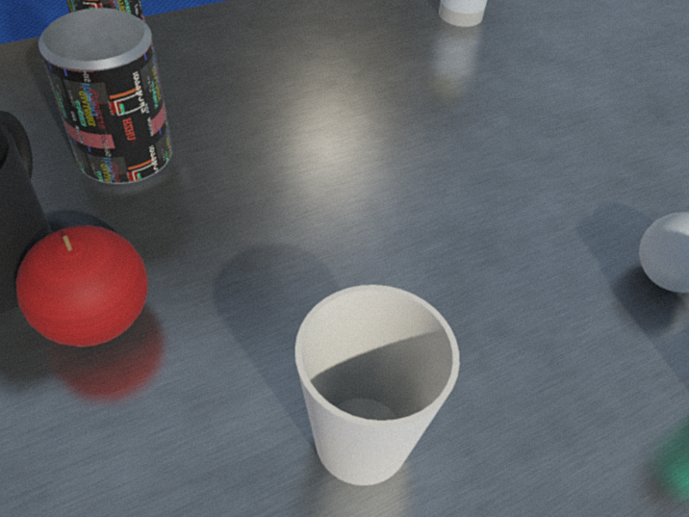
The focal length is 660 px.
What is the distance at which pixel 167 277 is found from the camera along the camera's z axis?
0.457 metres

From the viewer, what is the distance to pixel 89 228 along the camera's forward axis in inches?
15.67

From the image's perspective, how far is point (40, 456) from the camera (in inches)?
14.65

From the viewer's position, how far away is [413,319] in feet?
1.122

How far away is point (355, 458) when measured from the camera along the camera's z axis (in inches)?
13.05

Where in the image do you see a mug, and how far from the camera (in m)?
(2, 211), 0.385 m

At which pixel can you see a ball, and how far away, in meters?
(683,252), 0.436 meters

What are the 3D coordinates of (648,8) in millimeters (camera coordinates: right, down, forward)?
(349, -287, 743)

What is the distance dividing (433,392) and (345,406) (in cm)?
7.7

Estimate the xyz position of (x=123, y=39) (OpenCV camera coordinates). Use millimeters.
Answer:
(-150, -148, 446)

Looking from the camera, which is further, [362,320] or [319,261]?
[319,261]

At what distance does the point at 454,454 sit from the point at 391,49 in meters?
0.423

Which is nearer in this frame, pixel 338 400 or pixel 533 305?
pixel 338 400

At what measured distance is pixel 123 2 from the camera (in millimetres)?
545

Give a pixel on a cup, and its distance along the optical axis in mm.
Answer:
(372, 377), 387 mm

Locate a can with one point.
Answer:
[108, 93]

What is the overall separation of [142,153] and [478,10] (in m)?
0.392

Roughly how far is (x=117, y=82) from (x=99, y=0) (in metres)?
0.137

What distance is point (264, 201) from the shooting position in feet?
1.671

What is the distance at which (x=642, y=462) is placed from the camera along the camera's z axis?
38.9cm
